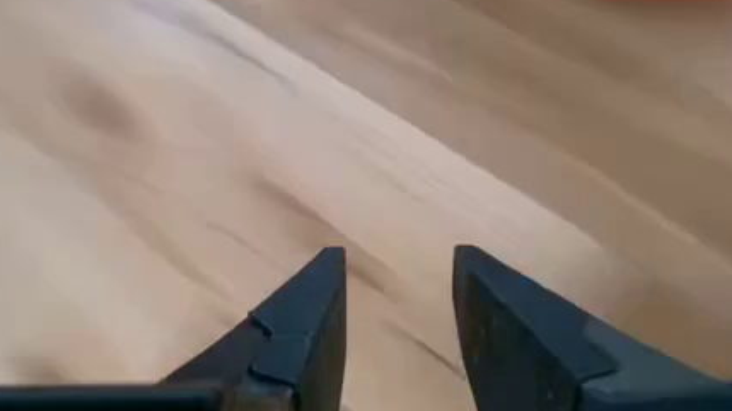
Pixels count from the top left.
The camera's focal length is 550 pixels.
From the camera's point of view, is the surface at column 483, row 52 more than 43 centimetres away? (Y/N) N.
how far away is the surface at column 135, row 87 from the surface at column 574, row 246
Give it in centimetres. It's about 19.5 centimetres.
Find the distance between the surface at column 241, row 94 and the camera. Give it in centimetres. Looks like 22.2 centimetres.
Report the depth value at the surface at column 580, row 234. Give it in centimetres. I'd estimate 16.8 centimetres.
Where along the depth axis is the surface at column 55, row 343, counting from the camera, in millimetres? Roughly 241 millimetres from the viewpoint.
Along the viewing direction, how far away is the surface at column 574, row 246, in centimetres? I'd estimate 16.8 centimetres.
